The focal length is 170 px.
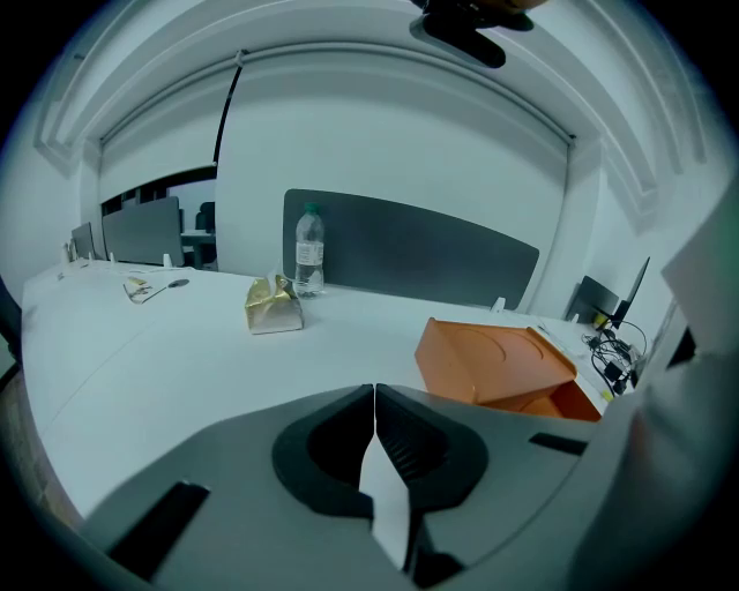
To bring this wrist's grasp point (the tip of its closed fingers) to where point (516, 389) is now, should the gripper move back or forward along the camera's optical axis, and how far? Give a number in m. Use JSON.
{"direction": "forward", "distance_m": 0.055}

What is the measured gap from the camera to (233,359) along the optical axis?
0.723 feet

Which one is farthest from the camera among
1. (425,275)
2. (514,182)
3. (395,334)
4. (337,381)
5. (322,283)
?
(514,182)

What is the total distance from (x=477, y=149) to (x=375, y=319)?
0.841 m

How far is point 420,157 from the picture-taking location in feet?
1.905

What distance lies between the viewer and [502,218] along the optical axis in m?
0.676

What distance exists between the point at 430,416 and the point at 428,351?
0.655 ft

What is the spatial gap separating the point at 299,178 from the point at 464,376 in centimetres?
82.0

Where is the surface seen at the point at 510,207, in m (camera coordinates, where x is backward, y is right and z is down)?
(-0.652, 0.663, -0.434)

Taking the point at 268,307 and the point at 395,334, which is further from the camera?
the point at 395,334

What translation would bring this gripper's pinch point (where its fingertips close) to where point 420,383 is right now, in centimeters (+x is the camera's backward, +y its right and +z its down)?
(-13.8, 6.7, 7.9)

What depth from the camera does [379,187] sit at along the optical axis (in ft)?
2.062

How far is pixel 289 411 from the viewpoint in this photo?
67 millimetres

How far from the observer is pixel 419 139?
0.548m

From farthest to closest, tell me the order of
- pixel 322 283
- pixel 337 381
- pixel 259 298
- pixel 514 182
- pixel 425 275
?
pixel 514 182 > pixel 425 275 > pixel 322 283 > pixel 259 298 > pixel 337 381

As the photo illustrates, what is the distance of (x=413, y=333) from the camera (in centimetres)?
37.1

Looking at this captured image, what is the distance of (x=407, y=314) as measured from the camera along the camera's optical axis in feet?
1.450

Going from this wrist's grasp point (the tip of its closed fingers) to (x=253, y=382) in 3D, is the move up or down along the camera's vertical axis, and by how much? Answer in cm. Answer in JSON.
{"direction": "down", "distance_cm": 6.2}

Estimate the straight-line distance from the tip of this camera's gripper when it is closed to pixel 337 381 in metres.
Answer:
0.149

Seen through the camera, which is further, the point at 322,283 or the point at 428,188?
the point at 428,188

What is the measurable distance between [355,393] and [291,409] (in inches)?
1.42

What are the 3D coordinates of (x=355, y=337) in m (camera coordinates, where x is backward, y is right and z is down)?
(-0.327, -0.032, 0.076)

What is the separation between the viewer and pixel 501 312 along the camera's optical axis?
1.827 feet

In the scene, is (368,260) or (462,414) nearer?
(462,414)

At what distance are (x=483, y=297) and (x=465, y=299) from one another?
68mm

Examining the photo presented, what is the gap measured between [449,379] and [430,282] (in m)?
0.357

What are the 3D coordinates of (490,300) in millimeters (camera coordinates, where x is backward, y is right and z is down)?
(-546, 413, 10)
